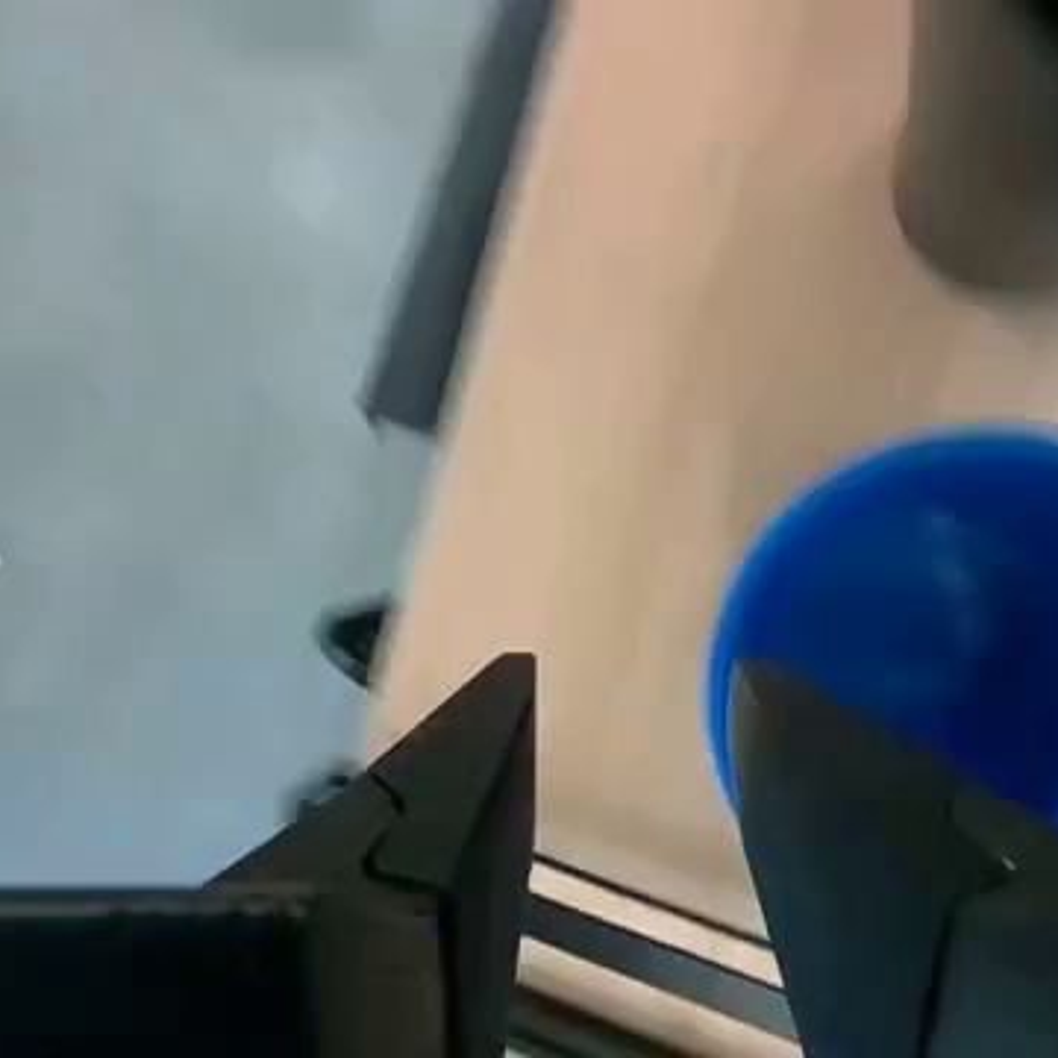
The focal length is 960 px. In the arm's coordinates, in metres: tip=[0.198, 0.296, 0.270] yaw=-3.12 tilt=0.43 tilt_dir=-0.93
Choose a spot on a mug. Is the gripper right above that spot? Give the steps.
Mug: at (997, 648)
Spot straight below the gripper: (743, 608)
Error right in the picture: about 0.061 m
Error up in the picture: about -0.008 m
Picture right, in the arm's axes = (cos(yaw), sin(yaw)) = (cos(-3.12), sin(-3.12)) = (-1.000, -0.022)
Picture up, in the arm's axes = (-sin(yaw), cos(yaw)) = (0.022, -1.000)
Move = error right * picture right + error up * picture up = 0.061 * (-1.000, -0.022) + (-0.008) * (0.022, -1.000) = (-0.061, 0.007) m
Goal = tip + move = (0.198, 0.296) + (-0.061, 0.007) = (0.137, 0.303) m
Distance to move = sqrt((-0.061)^2 + 0.007^2) = 0.061 m
Lined up (within 0.02 m)? 0.061 >= 0.02, so no
